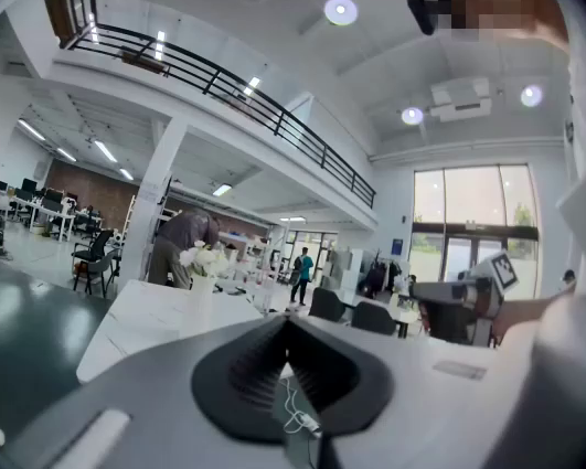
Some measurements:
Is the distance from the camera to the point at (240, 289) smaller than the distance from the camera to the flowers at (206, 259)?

no

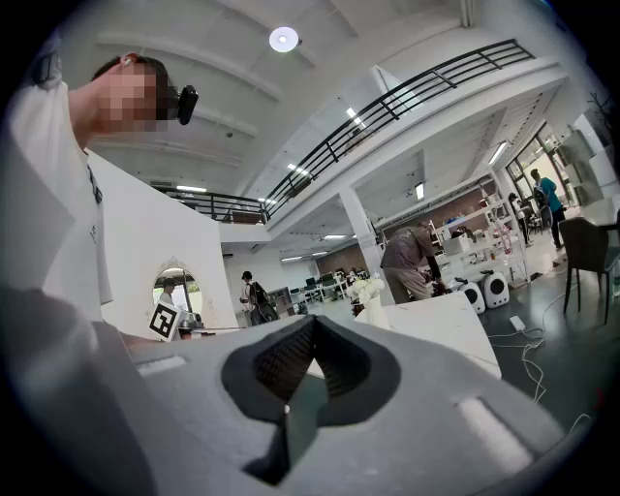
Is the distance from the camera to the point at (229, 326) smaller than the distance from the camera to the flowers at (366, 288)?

no

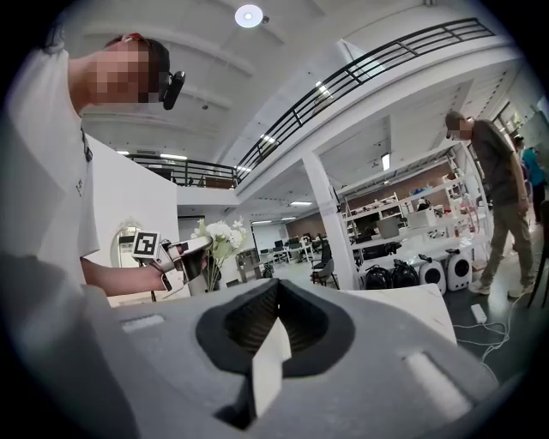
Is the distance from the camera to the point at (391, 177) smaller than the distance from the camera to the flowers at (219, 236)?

no

